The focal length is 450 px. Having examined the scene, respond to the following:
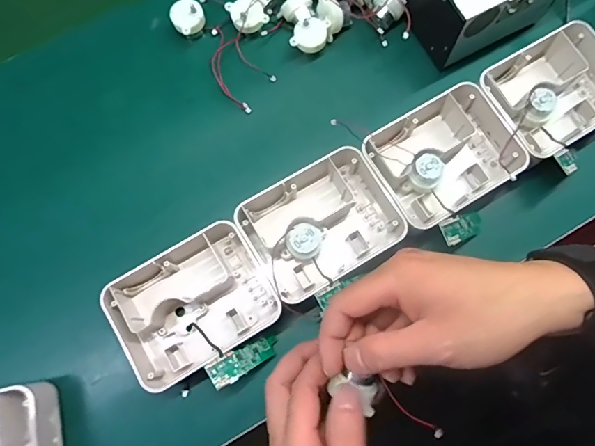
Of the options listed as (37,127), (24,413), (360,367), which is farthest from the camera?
(37,127)

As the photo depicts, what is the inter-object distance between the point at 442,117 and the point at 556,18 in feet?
0.59

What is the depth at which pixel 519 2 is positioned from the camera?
0.40 metres

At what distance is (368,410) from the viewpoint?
0.29 metres

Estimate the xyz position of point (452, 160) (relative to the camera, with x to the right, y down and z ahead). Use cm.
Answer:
(15.3, -6.1, 43.6)

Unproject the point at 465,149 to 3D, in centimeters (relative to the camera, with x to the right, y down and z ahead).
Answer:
(16.4, -7.2, 43.1)

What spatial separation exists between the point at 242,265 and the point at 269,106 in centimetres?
16.3

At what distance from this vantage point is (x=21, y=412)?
370 mm

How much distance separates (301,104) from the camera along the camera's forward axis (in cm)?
45.5

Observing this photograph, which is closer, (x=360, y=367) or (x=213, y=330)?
(x=360, y=367)

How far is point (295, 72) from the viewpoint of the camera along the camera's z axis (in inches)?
18.06

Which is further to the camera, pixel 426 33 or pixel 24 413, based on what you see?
pixel 426 33

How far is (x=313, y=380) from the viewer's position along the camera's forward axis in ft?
0.95

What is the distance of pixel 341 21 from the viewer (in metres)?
0.45

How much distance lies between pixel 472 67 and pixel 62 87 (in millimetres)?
411

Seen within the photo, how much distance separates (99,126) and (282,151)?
0.599 ft

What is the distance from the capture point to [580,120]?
0.43m

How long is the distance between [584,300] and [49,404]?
409mm

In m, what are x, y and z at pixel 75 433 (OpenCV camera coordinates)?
(-0.195, 0.185, 0.404)

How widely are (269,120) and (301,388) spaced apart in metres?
0.27

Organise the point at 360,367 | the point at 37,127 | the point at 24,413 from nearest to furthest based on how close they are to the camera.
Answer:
the point at 360,367, the point at 24,413, the point at 37,127

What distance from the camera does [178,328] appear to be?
0.41 meters
